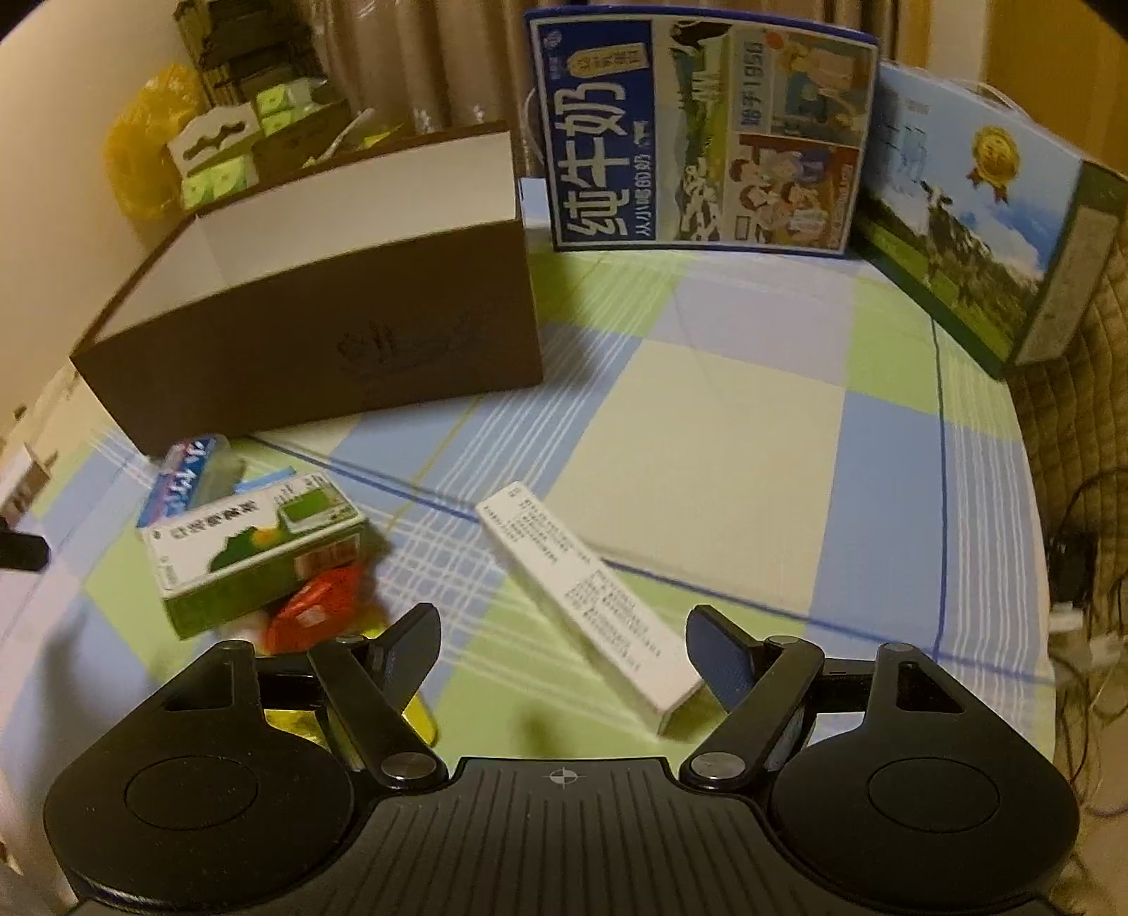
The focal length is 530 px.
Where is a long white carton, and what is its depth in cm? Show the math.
Position in the image: (592, 599)
Edge pixels: (566, 620), (617, 576)
Size in the image = √((617 − 566)² + (620 − 576)²) = 67 px
Physical size ≈ 2.7 cm
Depth = focal length × physical size ÷ size in the image = 530 × 2.7 ÷ 67 = 21.4 cm
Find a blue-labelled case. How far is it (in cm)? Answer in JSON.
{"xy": [187, 472], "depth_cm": 28.1}
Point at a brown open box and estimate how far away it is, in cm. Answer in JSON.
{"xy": [317, 338], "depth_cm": 27.9}
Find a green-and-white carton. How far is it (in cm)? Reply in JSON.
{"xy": [247, 556], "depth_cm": 21.1}
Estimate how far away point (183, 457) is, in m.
0.29
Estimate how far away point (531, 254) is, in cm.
44.5
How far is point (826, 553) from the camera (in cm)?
24.5
